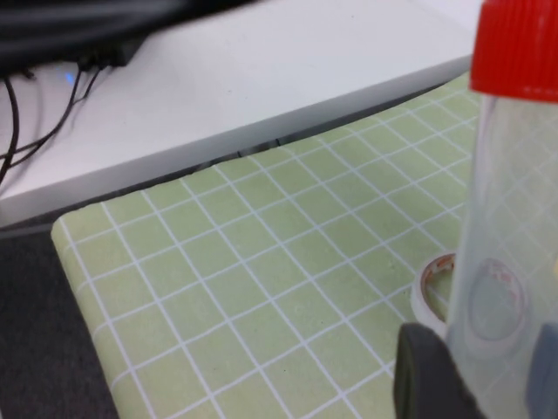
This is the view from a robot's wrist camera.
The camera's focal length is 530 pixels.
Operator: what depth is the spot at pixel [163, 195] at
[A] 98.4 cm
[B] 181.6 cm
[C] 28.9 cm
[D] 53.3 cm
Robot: D
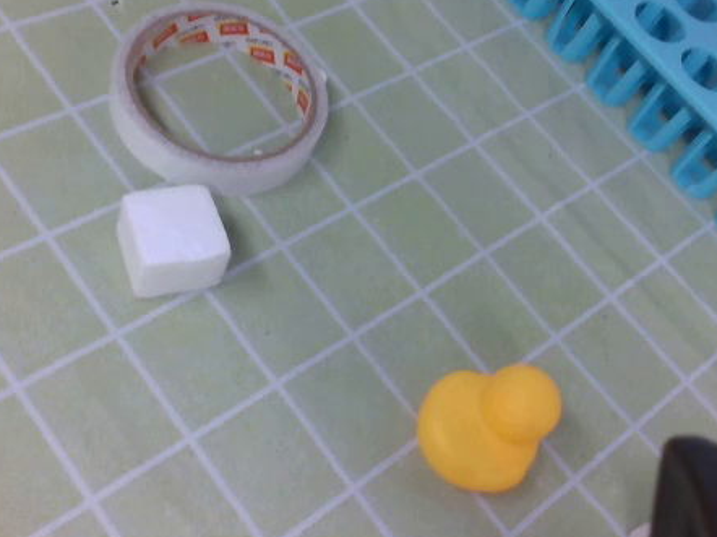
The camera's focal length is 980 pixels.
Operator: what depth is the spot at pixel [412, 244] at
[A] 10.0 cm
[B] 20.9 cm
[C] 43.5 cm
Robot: C
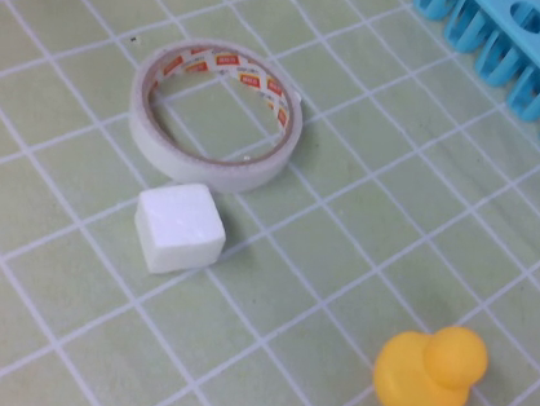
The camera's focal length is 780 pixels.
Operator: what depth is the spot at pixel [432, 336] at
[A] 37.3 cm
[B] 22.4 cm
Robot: A
